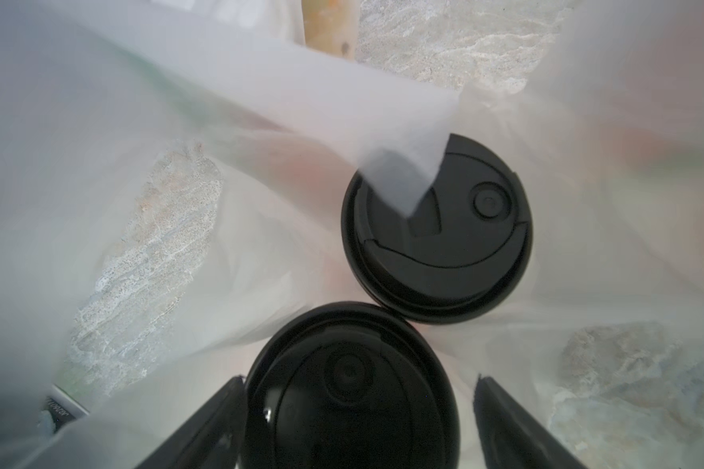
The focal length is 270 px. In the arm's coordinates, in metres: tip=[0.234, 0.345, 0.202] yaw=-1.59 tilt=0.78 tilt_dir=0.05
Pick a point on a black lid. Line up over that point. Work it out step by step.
Black lid: at (440, 263)
Going straight down, the gripper lands at: (369, 386)
Gap right in the picture: about 0.030 m
Gap up in the picture: about 0.047 m
Picture right, in the arm's axes = (cos(yaw), sin(yaw)) = (cos(-1.59), sin(-1.59)) = (-0.019, -1.000)
Picture up, in the arm's axes = (-sin(yaw), cos(yaw)) = (1.000, -0.019)
Move = gap right * picture right + gap up * picture up = 0.030 * (-0.019, -1.000) + 0.047 * (1.000, -0.019) = (0.046, -0.031) m
Target = tip + move = (0.234, 0.345) + (0.046, -0.031) = (0.280, 0.314) m
Distance to move = sqrt(0.046^2 + (-0.031)^2) = 0.055 m
Lined up before moving (within 0.02 m)? 0.055 >= 0.02, so no
